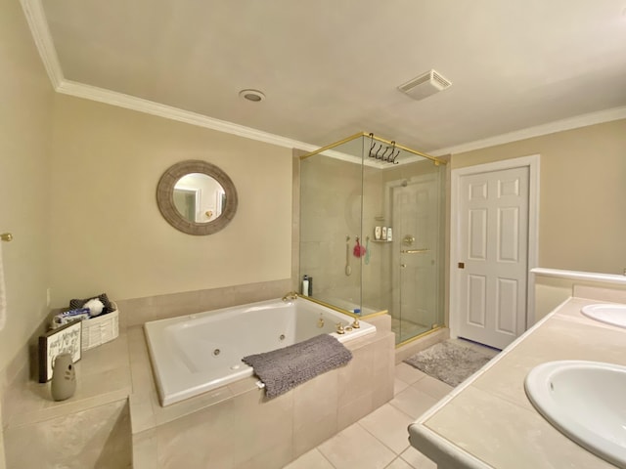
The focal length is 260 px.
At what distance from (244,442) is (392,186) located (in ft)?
9.60

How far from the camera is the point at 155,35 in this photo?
1.40 metres

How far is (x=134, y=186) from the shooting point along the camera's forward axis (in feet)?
6.81

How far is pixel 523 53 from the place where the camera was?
1.50m

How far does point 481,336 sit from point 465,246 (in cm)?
105

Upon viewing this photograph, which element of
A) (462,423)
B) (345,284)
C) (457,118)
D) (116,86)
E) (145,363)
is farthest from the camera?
(345,284)

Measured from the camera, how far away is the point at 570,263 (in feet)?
7.93

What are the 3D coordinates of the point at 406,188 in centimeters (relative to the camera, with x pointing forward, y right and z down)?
(331, 118, -59)

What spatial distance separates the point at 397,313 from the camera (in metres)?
3.27

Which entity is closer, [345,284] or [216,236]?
[216,236]

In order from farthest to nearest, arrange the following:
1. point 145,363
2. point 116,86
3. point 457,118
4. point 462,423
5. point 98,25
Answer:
1. point 457,118
2. point 116,86
3. point 145,363
4. point 98,25
5. point 462,423

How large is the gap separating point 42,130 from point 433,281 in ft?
12.7

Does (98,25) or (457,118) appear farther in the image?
(457,118)

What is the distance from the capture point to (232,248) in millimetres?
2568

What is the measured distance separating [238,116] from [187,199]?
867mm

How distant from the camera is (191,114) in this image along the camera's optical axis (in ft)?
7.46

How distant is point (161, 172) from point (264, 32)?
1400 mm

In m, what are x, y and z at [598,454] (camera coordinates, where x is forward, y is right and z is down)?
(0.53, 0.58, 0.45)

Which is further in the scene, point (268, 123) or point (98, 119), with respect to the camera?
point (268, 123)

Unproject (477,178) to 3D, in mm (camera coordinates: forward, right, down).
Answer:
(3045, 1917, -654)

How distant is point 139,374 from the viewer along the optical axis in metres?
1.48

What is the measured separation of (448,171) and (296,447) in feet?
10.5

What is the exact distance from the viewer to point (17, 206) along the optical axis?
1.23 meters
